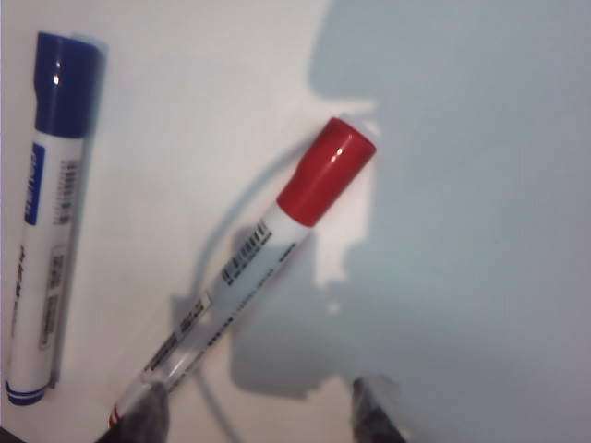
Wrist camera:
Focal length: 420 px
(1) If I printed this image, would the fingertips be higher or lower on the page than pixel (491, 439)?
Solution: higher
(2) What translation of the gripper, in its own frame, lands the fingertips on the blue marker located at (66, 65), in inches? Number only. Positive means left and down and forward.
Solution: +2.6, -2.1, +2.9
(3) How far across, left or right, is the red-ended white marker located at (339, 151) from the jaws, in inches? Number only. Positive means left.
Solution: -0.7
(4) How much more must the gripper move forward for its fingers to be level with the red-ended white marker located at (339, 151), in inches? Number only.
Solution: 1.9
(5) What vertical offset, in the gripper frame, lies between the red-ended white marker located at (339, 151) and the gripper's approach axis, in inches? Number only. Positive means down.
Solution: -1.4
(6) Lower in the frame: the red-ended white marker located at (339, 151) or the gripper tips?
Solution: the gripper tips
